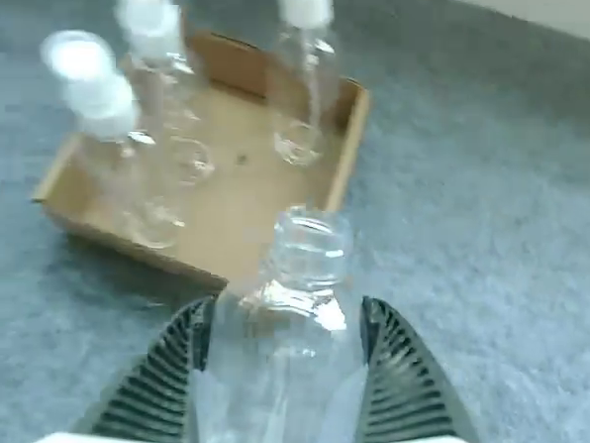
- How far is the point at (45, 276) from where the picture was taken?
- Looks like 26.2 centimetres.
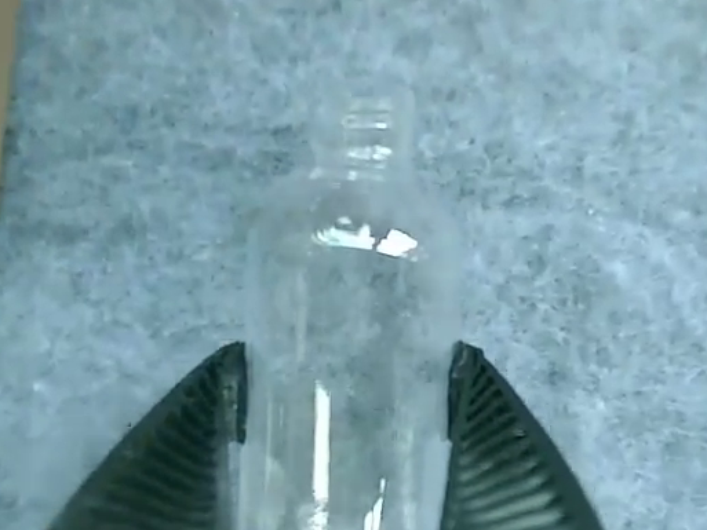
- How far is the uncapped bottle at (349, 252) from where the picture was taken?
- Looks like 12.8 centimetres.
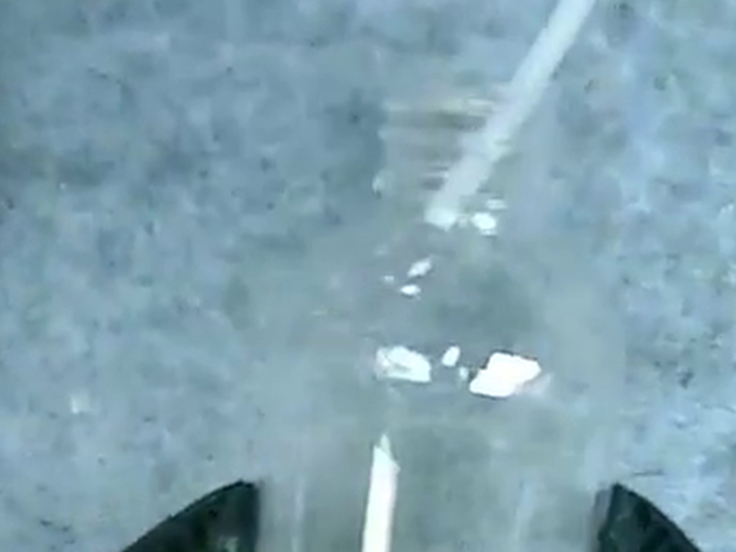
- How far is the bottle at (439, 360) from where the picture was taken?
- Looks like 12.3 centimetres.
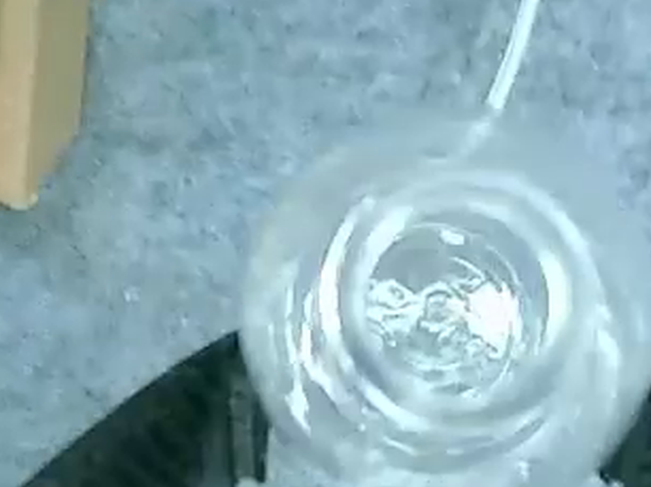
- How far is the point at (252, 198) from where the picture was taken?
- Looks like 20.2 centimetres.
